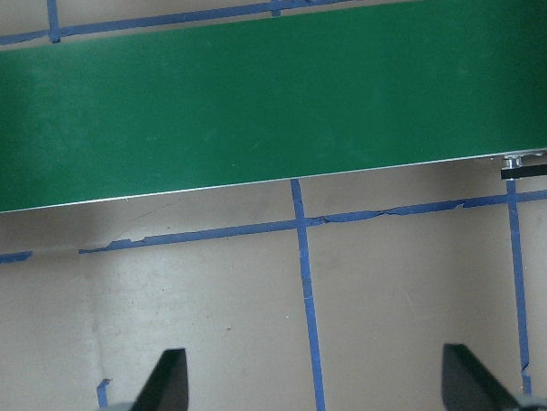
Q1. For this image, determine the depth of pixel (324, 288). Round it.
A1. 48 cm

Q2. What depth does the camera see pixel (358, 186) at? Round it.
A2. 47 cm

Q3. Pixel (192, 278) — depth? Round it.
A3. 48 cm

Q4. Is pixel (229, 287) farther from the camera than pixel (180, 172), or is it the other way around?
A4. Pixel (229, 287)

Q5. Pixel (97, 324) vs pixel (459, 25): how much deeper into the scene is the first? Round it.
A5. 9 cm

